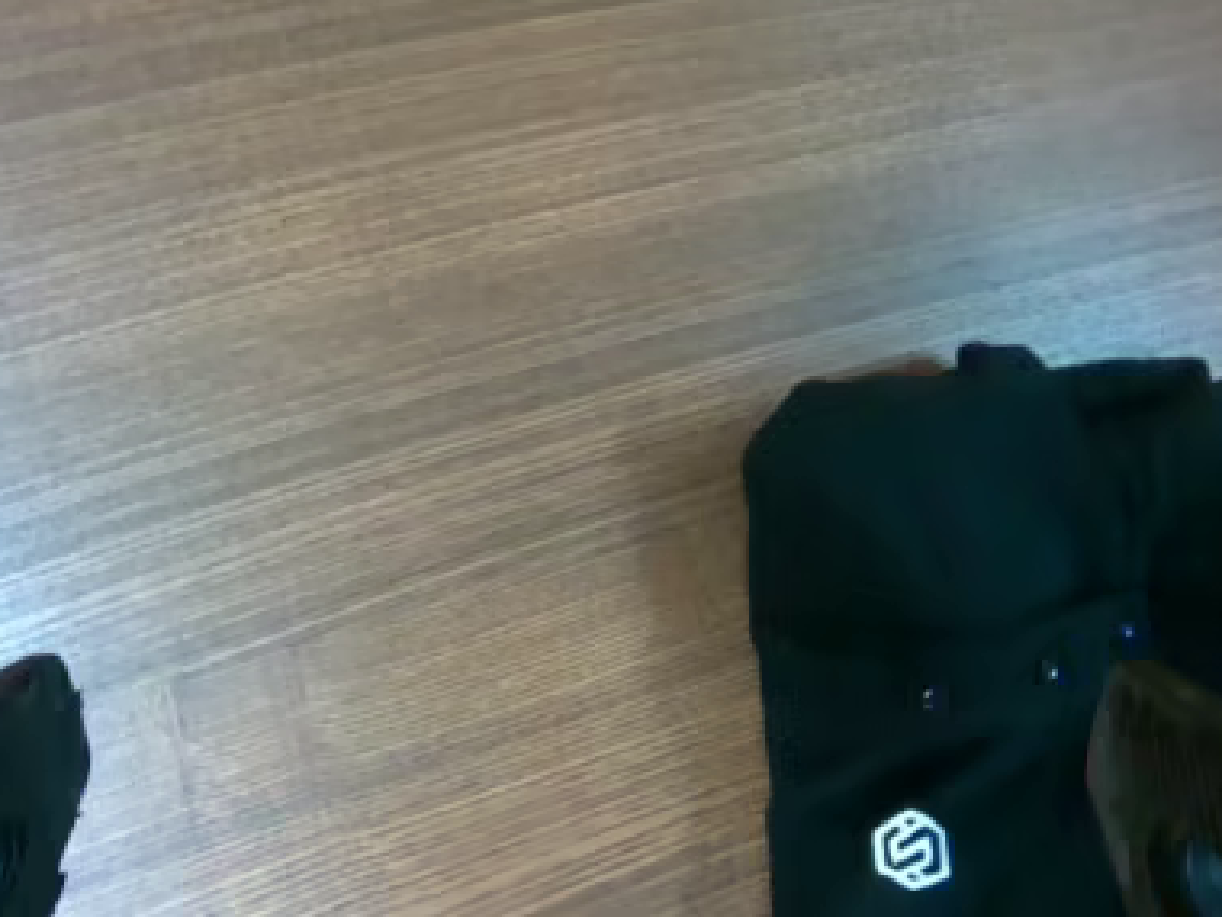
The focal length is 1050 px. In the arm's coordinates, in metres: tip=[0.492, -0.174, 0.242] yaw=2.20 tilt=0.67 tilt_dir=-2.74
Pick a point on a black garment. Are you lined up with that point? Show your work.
Black garment: at (1027, 519)
Where the gripper would land, going straight down: (451, 590)
Error right in the image ~ 0.161 m
Error up in the image ~ 0.023 m
Image right, in the arm's axes = (cos(yaw), sin(yaw)) = (cos(2.20), sin(2.20)) = (-0.589, 0.808)
Image up, in the arm's axes = (-sin(yaw), cos(yaw)) = (-0.808, -0.589)
Move = error right * image right + error up * image up = 0.161 * (-0.589, 0.808) + 0.023 * (-0.808, -0.589) = (-0.113, 0.117) m
Goal = tip + move = (0.492, -0.174) + (-0.113, 0.117) = (0.379, -0.057) m
Distance to move = sqrt((-0.113)**2 + 0.117**2) = 0.163 m
Lined up (within 0.02 m)? 0.163 >= 0.02, so no
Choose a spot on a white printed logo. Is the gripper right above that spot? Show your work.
White printed logo: at (911, 857)
Where the gripper would land, going straight down: (451, 590)
Error right in the image ~ 0.132 m
Error up in the image ~ -0.074 m
Image right, in the arm's axes = (cos(yaw), sin(yaw)) = (cos(2.20), sin(2.20)) = (-0.589, 0.808)
Image up, in the arm's axes = (-sin(yaw), cos(yaw)) = (-0.808, -0.589)
Move = error right * image right + error up * image up = 0.132 * (-0.589, 0.808) + (-0.074) * (-0.808, -0.589) = (-0.018, 0.150) m
Goal = tip + move = (0.492, -0.174) + (-0.018, 0.150) = (0.474, -0.024) m
Distance to move = sqrt((-0.018)**2 + 0.150**2) = 0.151 m
Lined up (within 0.02 m)? 0.151 >= 0.02, so no
